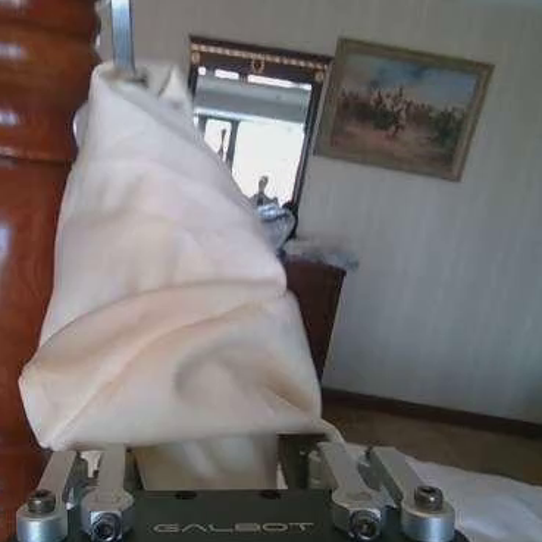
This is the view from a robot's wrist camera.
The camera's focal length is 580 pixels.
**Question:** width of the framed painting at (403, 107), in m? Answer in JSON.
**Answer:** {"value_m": 0.80}

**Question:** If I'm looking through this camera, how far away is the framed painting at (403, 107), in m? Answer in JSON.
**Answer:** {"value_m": 3.09}

